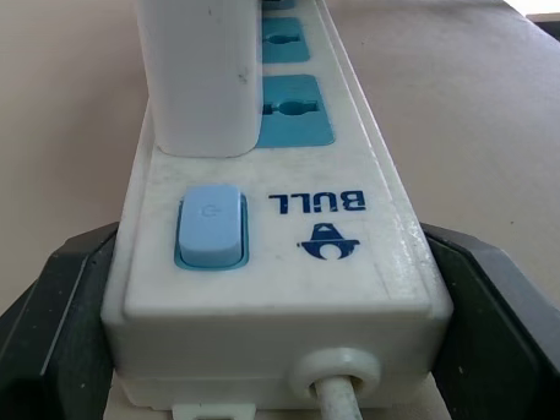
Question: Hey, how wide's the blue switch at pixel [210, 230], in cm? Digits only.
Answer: 1.3

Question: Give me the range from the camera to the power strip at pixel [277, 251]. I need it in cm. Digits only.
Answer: 8.8

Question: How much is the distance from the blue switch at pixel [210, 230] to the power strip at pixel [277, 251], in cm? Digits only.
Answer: 1.3

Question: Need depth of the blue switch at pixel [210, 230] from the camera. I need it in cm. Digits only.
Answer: 8.8

